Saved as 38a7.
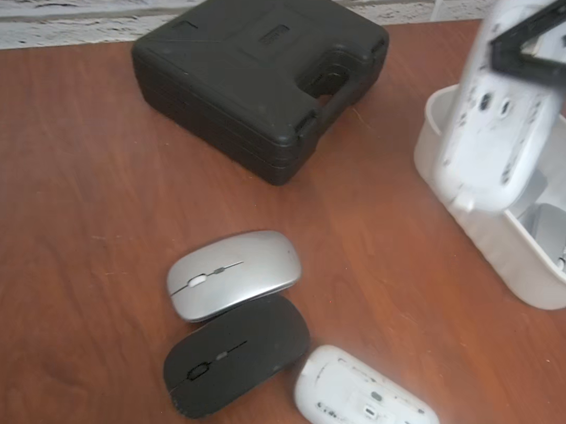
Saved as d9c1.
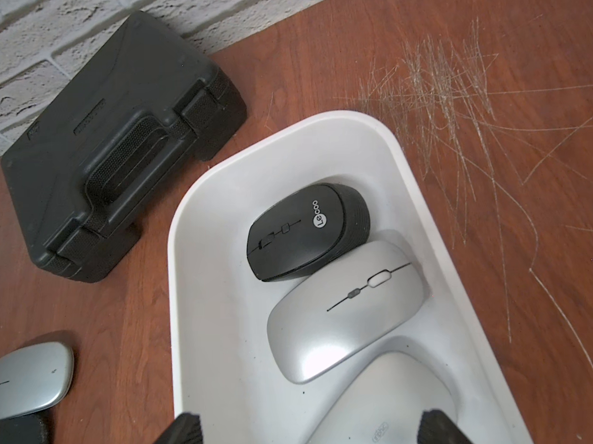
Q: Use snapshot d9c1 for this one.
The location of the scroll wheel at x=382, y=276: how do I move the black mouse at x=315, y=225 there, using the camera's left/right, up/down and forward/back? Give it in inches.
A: Right by 1.7 inches, down by 1.3 inches and back by 0.8 inches
